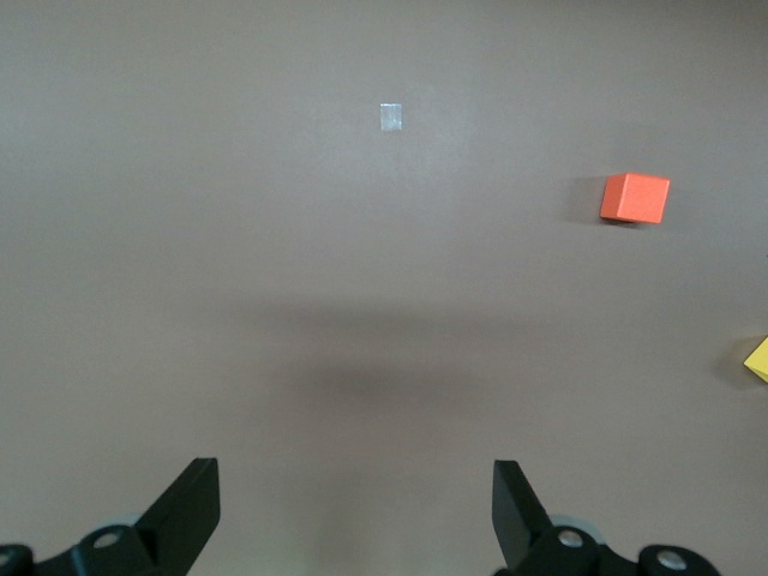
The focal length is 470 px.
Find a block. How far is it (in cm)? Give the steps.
Position in the image: (636, 197)
Endpoints: (631, 221), (638, 175)
Apparent size = √((638 − 631)² + (221 − 175)²) = 47 px
Real size ≈ 5.0 cm
Depth = focal length × real size ÷ apparent size = 470 × 5.0 ÷ 47 = 50.0 cm
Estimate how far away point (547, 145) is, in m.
0.542
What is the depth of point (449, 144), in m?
0.545
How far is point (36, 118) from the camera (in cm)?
55.1
